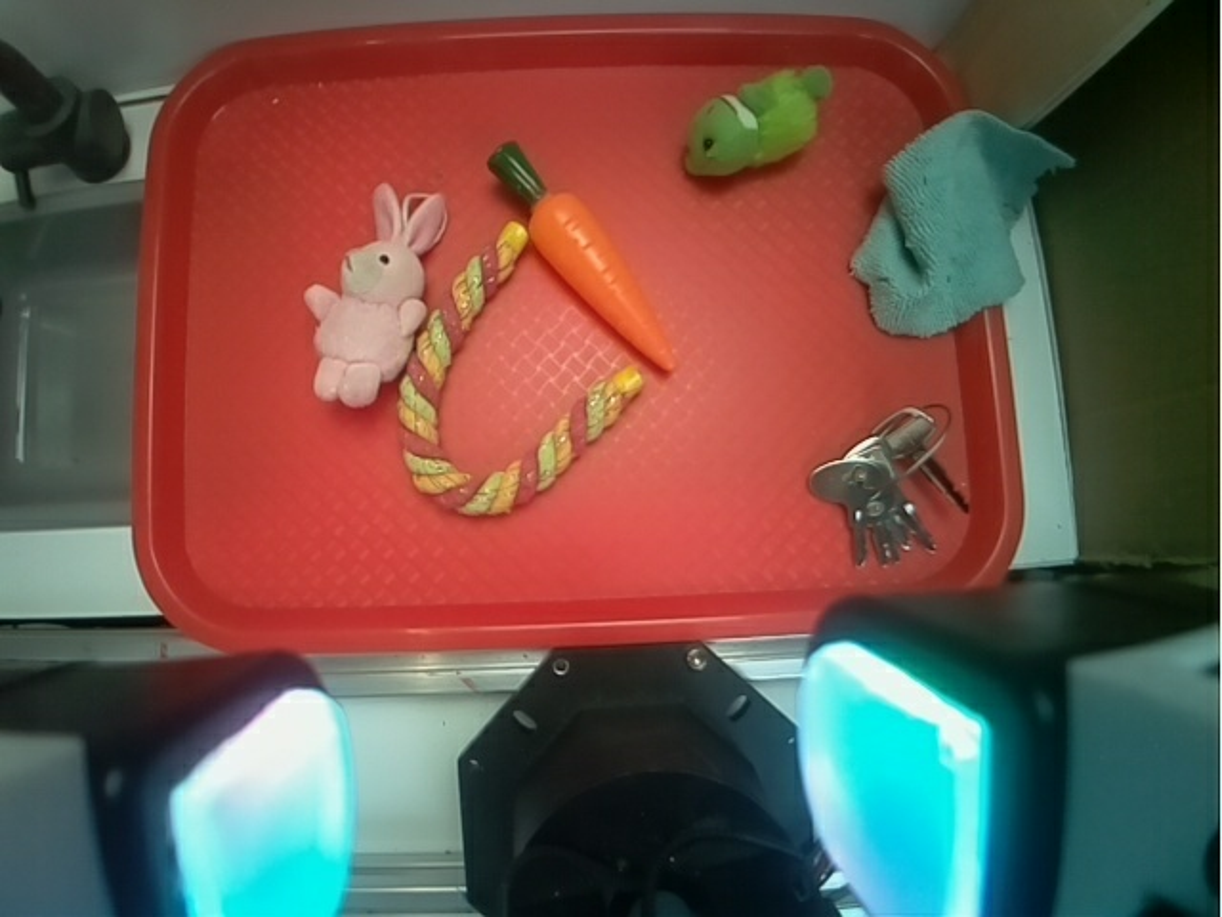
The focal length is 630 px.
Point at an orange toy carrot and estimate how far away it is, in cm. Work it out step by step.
Location: (596, 274)
Edges: (492, 153), (673, 350)
Span in the image = sqrt((673 - 492)^2 + (350 - 153)^2) = 268 px
Physical span ≈ 12.4 cm
Depth = focal length * physical span / span in the image = 630 * 12.4 / 268 = 29.1 cm
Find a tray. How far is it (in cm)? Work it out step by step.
Location: (289, 554)
Edges: (138, 351), (1002, 313)
Span in the image = sqrt((1002 - 138)^2 + (351 - 313)^2) = 865 px
Physical span ≈ 41.1 cm
Depth = focal length * physical span / span in the image = 630 * 41.1 / 865 = 29.9 cm
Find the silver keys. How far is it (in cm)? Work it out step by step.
Location: (883, 488)
Edges: (863, 440), (934, 549)
Span in the image = sqrt((934 - 863)^2 + (549 - 440)^2) = 130 px
Physical span ≈ 6.1 cm
Depth = focal length * physical span / span in the image = 630 * 6.1 / 130 = 29.6 cm
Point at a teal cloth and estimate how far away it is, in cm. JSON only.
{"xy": [946, 218], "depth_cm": 27.8}
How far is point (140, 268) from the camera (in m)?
0.297
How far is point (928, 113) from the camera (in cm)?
30.7
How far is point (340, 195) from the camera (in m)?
0.307
